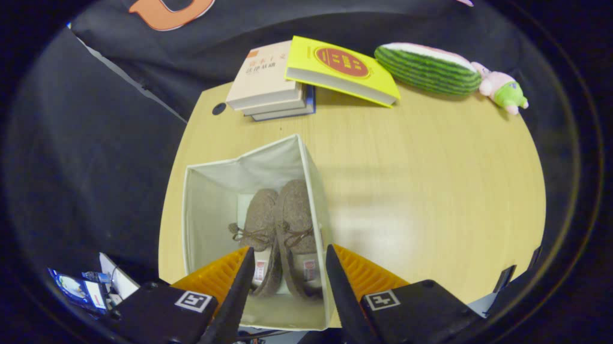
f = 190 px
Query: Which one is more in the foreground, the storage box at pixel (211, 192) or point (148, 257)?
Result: storage box at pixel (211, 192)
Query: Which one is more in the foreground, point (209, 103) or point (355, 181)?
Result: point (355, 181)
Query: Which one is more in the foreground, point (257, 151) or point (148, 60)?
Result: point (257, 151)
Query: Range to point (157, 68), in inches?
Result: 18.8
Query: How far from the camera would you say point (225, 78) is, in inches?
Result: 24.1
